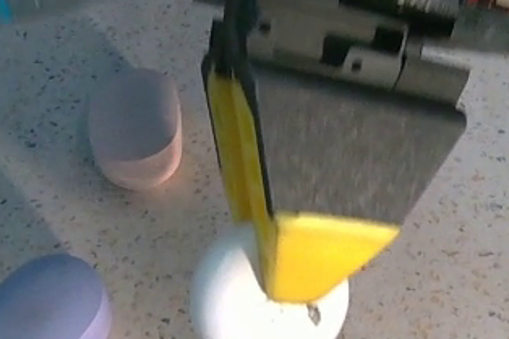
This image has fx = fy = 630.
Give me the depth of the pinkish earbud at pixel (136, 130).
27.4 cm
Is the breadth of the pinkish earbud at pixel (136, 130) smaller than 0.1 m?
yes
